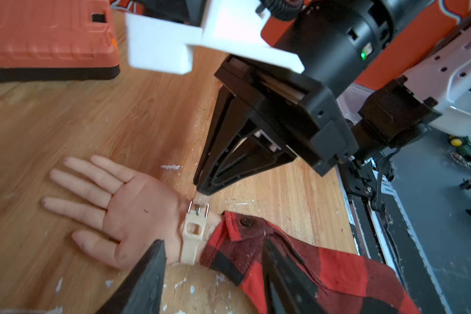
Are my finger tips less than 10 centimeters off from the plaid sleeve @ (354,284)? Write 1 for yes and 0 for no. 0
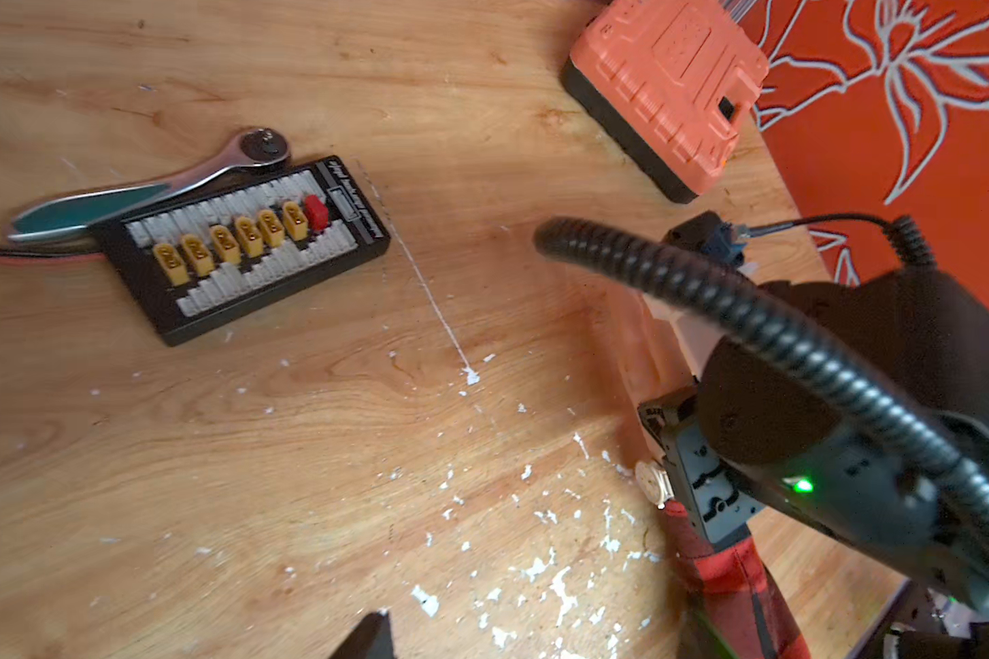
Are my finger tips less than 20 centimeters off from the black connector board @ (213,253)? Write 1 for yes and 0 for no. 0
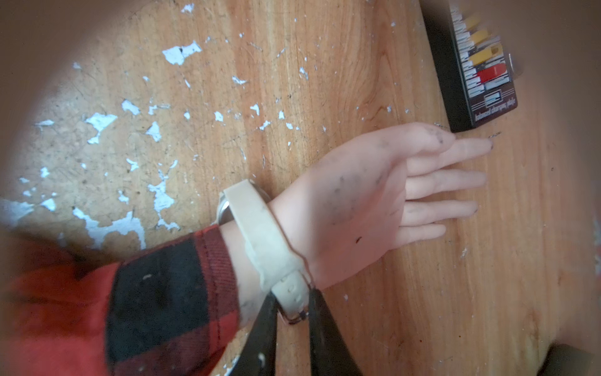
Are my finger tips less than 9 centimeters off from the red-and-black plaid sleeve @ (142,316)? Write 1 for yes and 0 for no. 1
